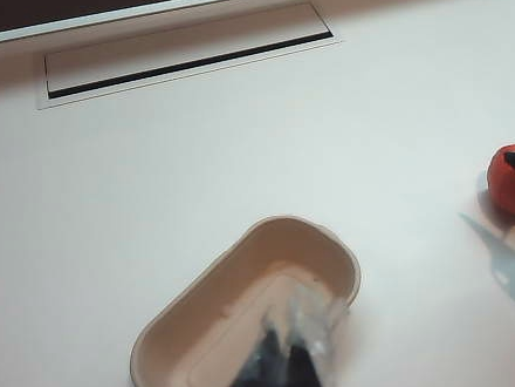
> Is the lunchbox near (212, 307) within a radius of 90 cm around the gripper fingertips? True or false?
true
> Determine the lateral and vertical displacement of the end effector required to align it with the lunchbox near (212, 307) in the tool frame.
left: 9.6 cm and down: 26.8 cm
